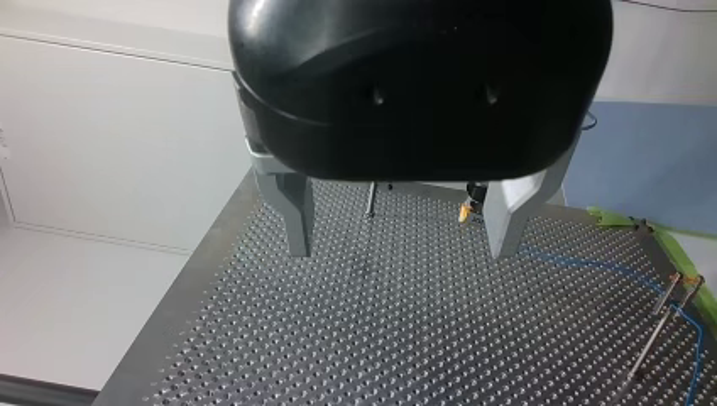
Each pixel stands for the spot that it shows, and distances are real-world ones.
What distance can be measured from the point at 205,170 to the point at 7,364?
29.89 inches

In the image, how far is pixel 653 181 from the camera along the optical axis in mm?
1186

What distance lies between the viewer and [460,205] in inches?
40.06

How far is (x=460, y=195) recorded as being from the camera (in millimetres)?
1055

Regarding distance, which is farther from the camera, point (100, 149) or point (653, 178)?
point (100, 149)

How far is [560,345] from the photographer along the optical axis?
711 mm

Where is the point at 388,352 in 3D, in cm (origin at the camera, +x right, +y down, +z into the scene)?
(3.0, 17.1, 65.6)

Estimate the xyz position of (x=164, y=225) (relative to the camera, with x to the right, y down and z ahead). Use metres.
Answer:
(-0.692, 0.023, 1.788)

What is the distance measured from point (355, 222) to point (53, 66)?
1.18m

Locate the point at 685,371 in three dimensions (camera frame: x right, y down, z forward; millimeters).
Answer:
(437, 207, 700)

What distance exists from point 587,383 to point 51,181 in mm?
1737

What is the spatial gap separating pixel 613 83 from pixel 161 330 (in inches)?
56.36

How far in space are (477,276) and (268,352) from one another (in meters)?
0.36

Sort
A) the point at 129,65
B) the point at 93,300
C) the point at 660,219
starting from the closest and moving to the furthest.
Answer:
the point at 660,219 → the point at 129,65 → the point at 93,300

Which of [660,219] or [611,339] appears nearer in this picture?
[611,339]

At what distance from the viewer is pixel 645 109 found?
55.04 inches

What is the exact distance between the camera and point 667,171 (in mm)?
1210

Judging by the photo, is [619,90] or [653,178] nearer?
[653,178]

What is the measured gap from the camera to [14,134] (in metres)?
1.64

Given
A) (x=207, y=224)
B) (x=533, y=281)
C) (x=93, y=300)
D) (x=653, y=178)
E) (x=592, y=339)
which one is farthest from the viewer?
(x=207, y=224)

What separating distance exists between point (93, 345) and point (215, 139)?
69.5 cm

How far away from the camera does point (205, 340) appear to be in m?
0.63

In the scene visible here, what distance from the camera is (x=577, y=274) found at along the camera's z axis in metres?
0.87
